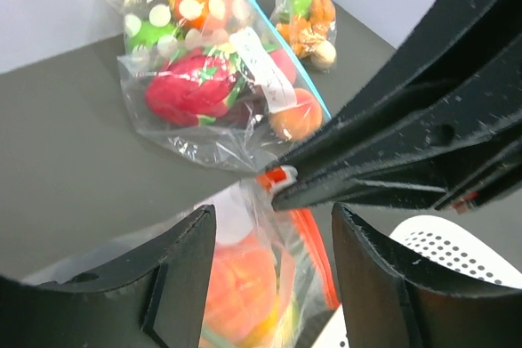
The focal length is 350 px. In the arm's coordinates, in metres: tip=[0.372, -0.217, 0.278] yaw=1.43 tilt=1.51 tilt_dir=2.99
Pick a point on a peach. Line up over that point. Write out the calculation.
Peach: pixel (294, 123)
Going straight down, the gripper lands at: (214, 335)
Offset right in the picture: about 0.074 m
Offset up in the picture: about 0.255 m
Picture right, in the arm's axes = (cos(yaw), sin(yaw)) = (cos(1.43), sin(1.43)) = (0.140, 0.990)
Picture up, in the arm's axes = (-sin(yaw), cos(yaw)) = (-0.990, 0.140)
Move = offset right * picture right + offset up * picture up = 0.074 * (0.140, 0.990) + 0.255 * (-0.990, 0.140) = (-0.242, 0.109) m
Target = tip + move = (0.372, -0.217) + (-0.242, 0.109) = (0.130, -0.108) m
Length of the move = sqrt((-0.242)^2 + 0.109^2) = 0.265 m
Lined up before moving (within 0.02 m)? 0.265 >= 0.02, so no
